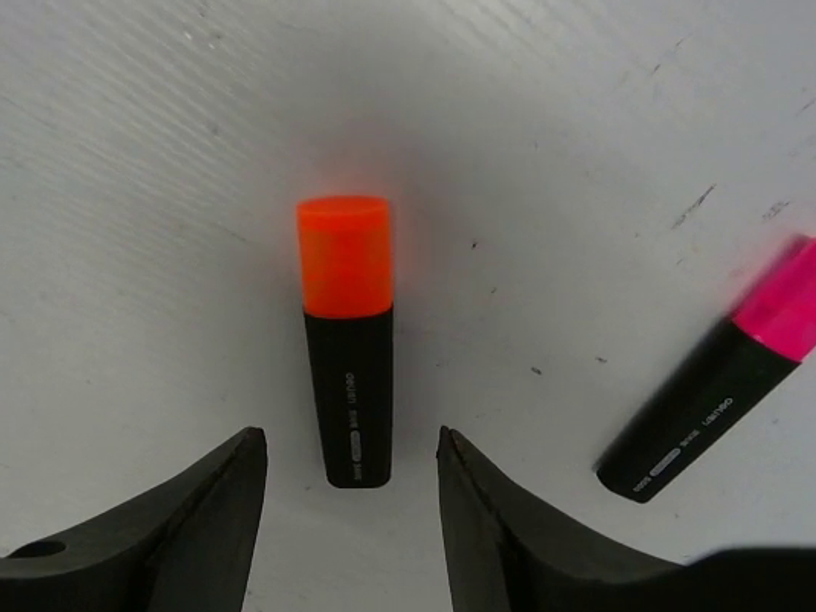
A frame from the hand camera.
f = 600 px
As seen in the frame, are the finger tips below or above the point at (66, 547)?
Above.
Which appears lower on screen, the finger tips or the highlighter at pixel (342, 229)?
The finger tips.
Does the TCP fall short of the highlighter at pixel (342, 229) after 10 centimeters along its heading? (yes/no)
No.
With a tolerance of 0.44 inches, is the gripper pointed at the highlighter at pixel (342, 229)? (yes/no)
No.
